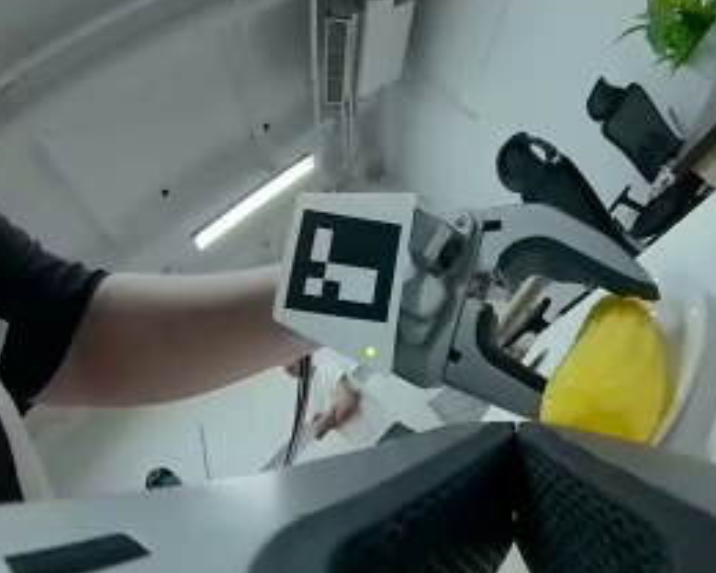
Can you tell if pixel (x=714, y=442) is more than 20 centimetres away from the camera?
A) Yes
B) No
B
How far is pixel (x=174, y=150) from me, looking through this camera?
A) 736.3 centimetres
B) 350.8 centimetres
B
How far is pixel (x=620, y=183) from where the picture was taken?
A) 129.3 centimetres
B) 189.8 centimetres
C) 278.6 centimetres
C
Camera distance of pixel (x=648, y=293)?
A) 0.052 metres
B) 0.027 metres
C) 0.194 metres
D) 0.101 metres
C
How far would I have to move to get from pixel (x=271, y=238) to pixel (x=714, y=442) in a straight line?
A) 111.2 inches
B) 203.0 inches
B
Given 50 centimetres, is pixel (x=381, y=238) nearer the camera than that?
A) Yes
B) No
A
